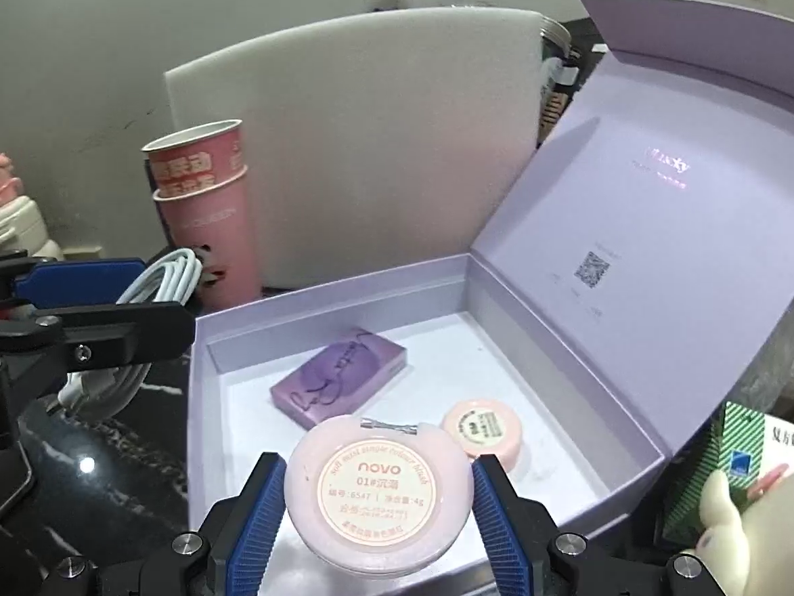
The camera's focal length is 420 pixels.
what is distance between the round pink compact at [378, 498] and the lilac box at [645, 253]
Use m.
0.198 meters.
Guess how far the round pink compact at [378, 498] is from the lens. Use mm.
111 millimeters.
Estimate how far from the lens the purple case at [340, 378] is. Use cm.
28.2 centimeters.
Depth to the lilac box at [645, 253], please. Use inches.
7.8 inches.
